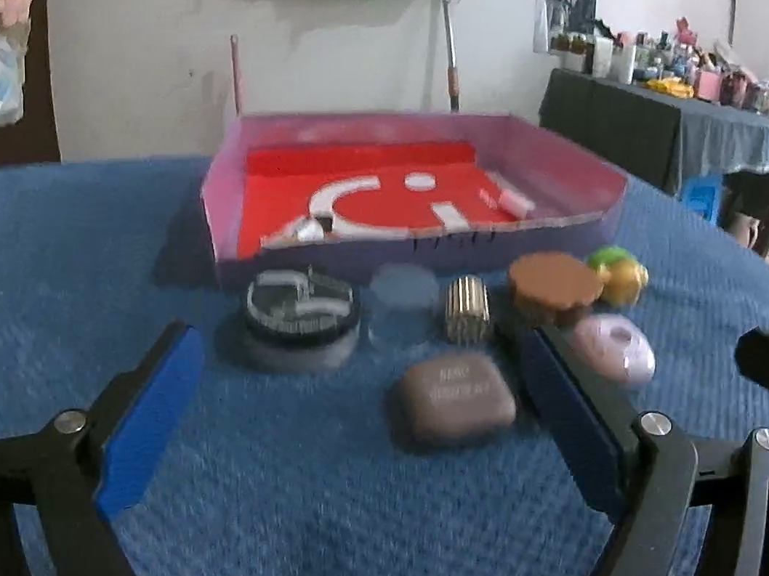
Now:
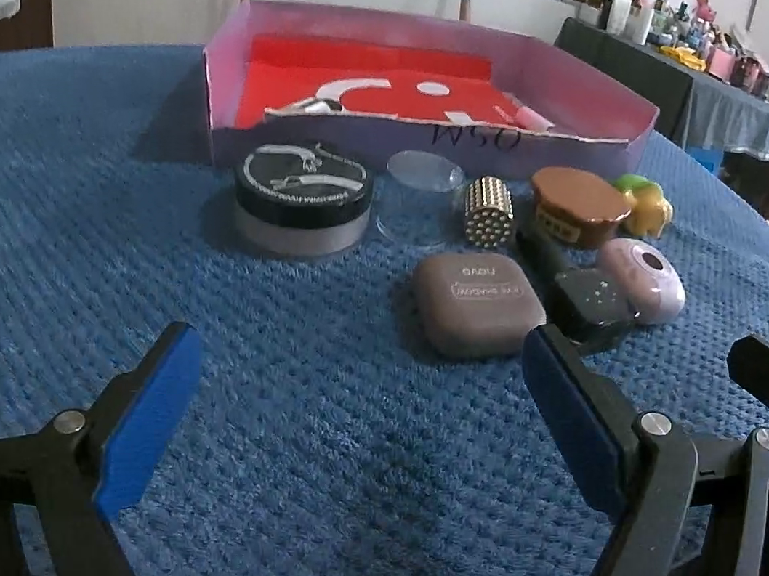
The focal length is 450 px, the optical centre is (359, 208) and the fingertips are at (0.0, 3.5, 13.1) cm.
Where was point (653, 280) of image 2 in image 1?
[622, 354]
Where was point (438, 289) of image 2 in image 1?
[418, 395]
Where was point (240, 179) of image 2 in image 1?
[244, 307]
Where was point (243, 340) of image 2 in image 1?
[259, 447]
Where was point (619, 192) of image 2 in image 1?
[593, 270]
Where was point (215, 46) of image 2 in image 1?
[212, 173]
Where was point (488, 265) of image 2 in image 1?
[464, 366]
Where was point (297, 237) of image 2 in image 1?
[298, 356]
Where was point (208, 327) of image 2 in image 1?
[230, 438]
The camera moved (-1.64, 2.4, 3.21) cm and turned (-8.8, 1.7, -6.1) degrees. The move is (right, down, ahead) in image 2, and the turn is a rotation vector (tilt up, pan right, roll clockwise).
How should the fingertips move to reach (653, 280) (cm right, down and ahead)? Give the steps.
Same point in image 1: (622, 354)
Lens distortion: too large to triangulate
Estimated depth ≈ 17.3 cm
Right of the camera ≈ 13.6 cm
Down from the camera ≈ 3.3 cm
From the fingertips = (right, down, depth) - fingertips = (13.6, 3.3, 17.3) - (0.0, 3.5, 13.1) = (13.6, -0.2, 4.2) cm
Between the fingers? no
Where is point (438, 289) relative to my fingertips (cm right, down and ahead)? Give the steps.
Same point in image 1: (418, 395)
Lens distortion: small
Corrected for the turn = (418, 395) rotated by (8.8, -1.7, 6.1) degrees = (386, 322)
Shift in x = 386 - 438 = -52 px
Pixels from centre = 386 - 359 = 27 px
Depth = (focal length · move right - pixels from centre · move ahead) / shift = (450 · (-1.64) - 27 · 3.21) / (-52) = (-738 - 86.67) / (-52) = -824.67 / (-52) = 15.9 cm
Right of the camera = (x - centre x) · depth / focal length = (438 - 359) · 15.9 / 450 = 2.8 cm
Down from the camera = (y - centre y) · depth / focal length = (289 - 208) · 15.9 / 450 = 2.9 cm
From the fingertips = (right, down, depth) - fingertips = (2.8, 2.9, 15.9) - (0.0, 3.5, 13.1) = (2.8, -0.6, 2.8) cm
Between the fingers? no
